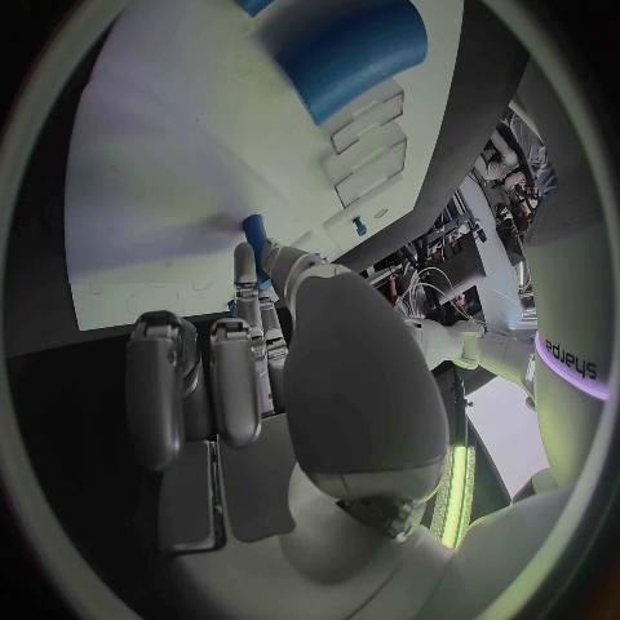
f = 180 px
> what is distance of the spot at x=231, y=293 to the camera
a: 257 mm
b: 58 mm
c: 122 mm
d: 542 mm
a: 257 mm
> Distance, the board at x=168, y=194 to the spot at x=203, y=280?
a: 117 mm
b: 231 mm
a: 117 mm
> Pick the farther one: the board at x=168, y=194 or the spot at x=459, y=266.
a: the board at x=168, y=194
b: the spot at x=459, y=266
b: the spot at x=459, y=266
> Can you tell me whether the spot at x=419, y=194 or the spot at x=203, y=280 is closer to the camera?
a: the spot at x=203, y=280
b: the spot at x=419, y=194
a: the spot at x=203, y=280
